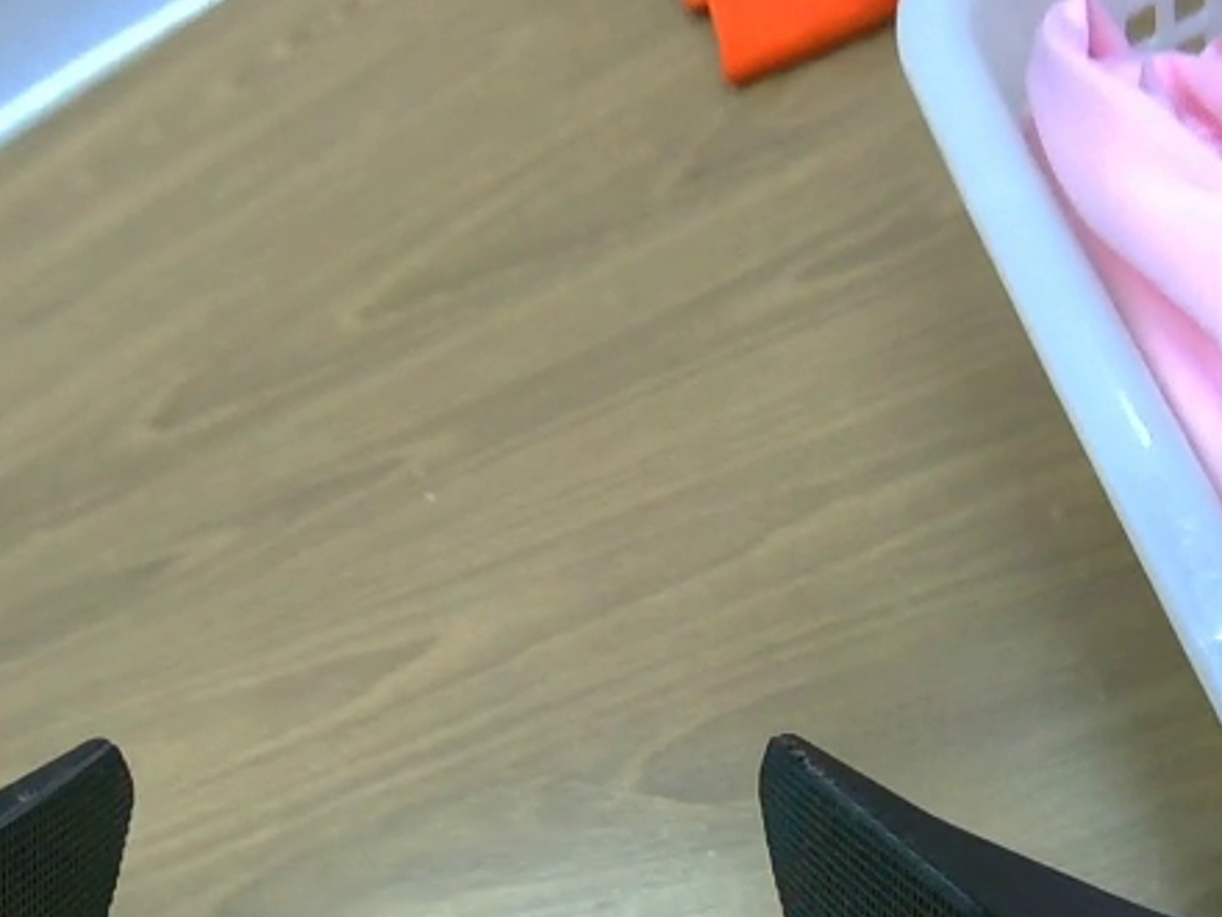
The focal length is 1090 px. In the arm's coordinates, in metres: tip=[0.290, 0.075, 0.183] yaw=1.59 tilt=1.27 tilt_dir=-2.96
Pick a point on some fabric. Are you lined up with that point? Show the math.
Fabric: pixel (1206, 170)
Where the gripper would land if lowered straight down: (760, 894)
Gap right in the picture ≈ 0.117 m
Gap up in the picture ≈ 0.105 m
Picture right, in the arm's axes = (cos(yaw), sin(yaw)) = (cos(1.59), sin(1.59)) = (-0.019, 1.000)
Picture up, in the arm's axes = (-sin(yaw), cos(yaw)) = (-1.000, -0.019)
Move = gap right · picture right + gap up · picture up = 0.117 · (-0.019, 1.000) + 0.105 · (-1.000, -0.019) = (-0.107, 0.115) m
Target = tip + move = (0.290, 0.075) + (-0.107, 0.115) = (0.183, 0.190) m
Distance to move = √((-0.107)² + 0.115²) = 0.157 m
Lined up (within 0.02 m)? 0.157 ≥ 0.02, so no
